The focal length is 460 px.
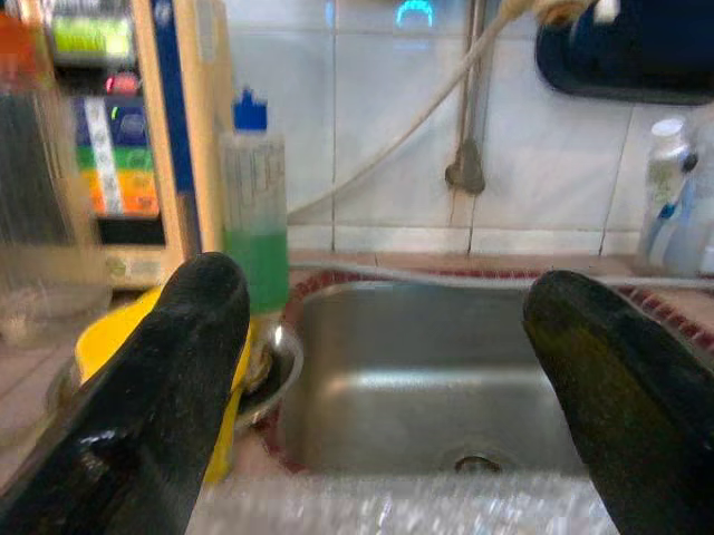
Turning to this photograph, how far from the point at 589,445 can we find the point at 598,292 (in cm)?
2.8

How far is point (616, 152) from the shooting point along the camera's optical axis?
597 mm

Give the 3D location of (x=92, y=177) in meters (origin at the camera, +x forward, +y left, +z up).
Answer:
(0.397, 0.237, 0.077)

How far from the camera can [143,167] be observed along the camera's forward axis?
0.396m

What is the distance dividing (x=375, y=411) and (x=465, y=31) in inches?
18.73

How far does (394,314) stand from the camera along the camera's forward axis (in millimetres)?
562

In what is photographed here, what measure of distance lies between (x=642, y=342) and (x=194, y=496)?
7.7 cm

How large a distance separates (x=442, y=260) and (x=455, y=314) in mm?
82

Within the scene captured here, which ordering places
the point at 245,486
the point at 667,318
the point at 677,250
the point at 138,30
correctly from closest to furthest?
the point at 245,486 < the point at 138,30 < the point at 667,318 < the point at 677,250

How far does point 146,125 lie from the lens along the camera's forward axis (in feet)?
1.256

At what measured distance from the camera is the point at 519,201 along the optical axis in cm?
61.4

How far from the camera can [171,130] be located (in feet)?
1.265

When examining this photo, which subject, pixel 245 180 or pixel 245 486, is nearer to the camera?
pixel 245 486

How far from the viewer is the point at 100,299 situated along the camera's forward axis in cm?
41.5

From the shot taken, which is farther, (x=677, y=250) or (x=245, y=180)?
(x=677, y=250)

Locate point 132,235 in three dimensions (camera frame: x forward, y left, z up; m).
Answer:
(0.419, 0.212, 0.027)

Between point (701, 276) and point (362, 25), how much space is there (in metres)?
0.533

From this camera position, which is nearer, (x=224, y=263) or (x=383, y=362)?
(x=224, y=263)

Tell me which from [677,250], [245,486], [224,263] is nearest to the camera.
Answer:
[224,263]

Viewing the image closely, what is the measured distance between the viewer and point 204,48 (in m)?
0.381

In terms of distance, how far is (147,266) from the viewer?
0.431 metres

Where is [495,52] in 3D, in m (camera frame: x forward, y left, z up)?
(0.545, -0.170, 0.259)

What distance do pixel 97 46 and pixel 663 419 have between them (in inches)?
17.27
